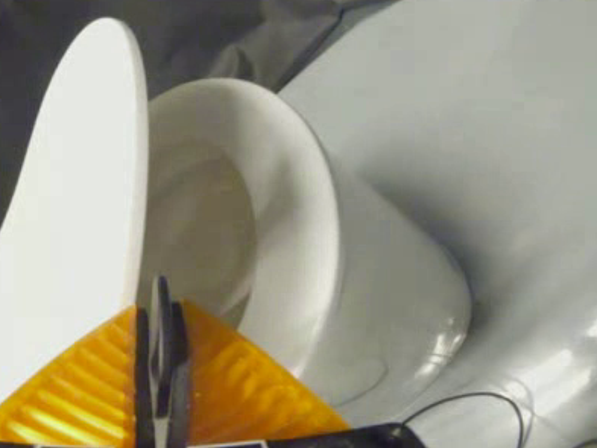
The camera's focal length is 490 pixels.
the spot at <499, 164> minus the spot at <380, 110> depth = -20.1 centimetres
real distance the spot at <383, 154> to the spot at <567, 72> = 34.3 centimetres
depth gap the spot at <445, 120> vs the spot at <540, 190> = 15.1 centimetres
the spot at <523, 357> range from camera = 53.0 centimetres
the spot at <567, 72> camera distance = 57.4 centimetres
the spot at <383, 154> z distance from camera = 80.0 centimetres
